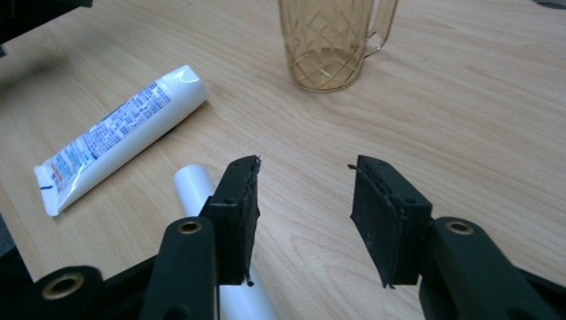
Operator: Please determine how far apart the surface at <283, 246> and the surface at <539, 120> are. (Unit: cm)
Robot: Looks like 21.4 cm.
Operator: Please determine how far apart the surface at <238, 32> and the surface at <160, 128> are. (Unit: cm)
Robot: Looks like 17.0 cm.
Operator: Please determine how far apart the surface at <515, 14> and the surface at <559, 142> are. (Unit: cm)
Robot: Looks like 17.3 cm.
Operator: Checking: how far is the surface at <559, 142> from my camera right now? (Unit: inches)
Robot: Maybe 8.1 in.
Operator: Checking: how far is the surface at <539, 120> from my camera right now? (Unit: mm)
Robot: 218 mm, roughly.
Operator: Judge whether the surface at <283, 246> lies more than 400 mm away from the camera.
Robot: No
